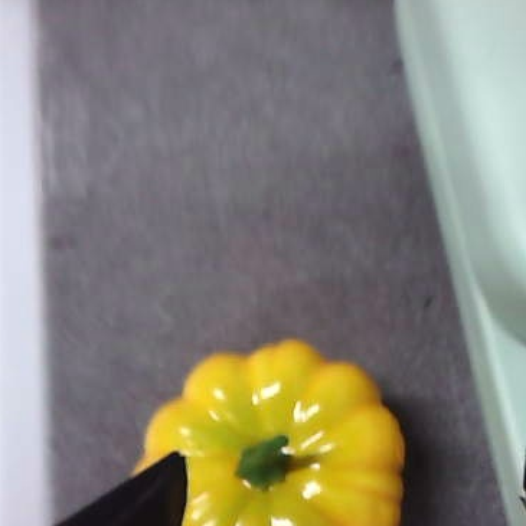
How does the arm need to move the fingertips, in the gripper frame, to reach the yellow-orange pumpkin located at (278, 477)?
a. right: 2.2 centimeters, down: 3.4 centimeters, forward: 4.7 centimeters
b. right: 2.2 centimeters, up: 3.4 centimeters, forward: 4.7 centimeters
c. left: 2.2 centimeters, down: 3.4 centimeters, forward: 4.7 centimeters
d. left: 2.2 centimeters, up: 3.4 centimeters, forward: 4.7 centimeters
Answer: c
